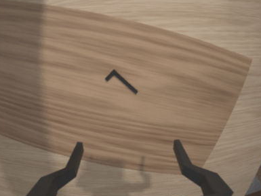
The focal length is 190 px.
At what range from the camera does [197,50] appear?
0.226 m

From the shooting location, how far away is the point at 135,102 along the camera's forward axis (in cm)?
25.4

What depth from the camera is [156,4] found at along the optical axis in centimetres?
20.2

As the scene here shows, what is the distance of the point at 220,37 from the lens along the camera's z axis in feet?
0.720

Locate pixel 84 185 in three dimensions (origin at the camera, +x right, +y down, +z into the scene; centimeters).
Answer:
(-8.6, 17.1, 32.6)

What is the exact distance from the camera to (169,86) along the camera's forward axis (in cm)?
24.5

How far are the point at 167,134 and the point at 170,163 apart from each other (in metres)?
0.063

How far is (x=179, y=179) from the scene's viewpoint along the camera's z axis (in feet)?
1.064

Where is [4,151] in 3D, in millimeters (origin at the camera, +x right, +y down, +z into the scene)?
(-240, 110, 293)

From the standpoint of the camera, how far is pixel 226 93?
253mm

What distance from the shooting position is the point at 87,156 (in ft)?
0.961

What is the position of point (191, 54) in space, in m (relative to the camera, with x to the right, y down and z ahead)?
(0.079, -0.056, 0.228)

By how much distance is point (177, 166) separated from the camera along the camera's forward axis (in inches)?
12.12
